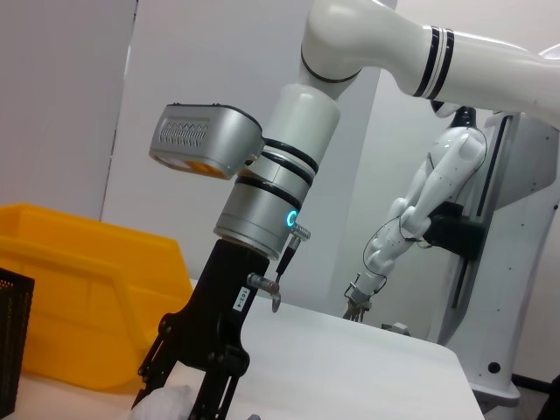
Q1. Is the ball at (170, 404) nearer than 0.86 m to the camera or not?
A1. Yes

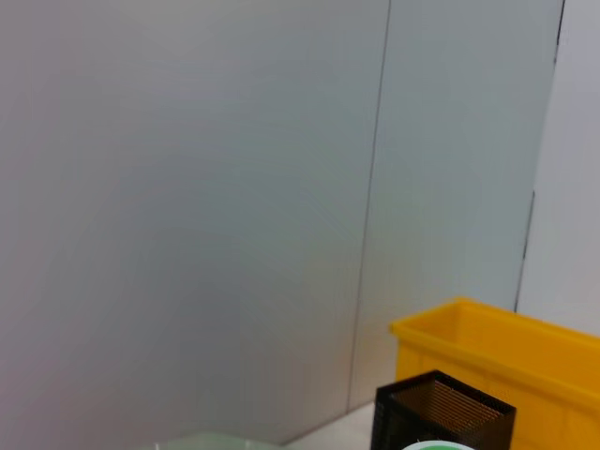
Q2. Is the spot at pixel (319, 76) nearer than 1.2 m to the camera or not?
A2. Yes

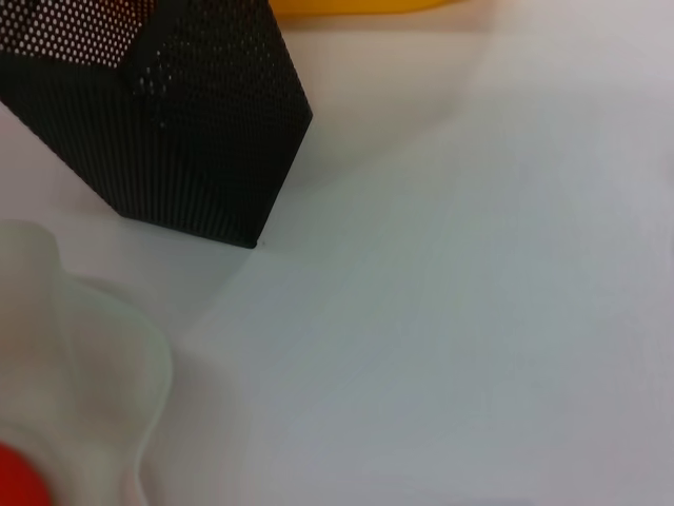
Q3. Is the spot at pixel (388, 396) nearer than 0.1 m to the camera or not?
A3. No

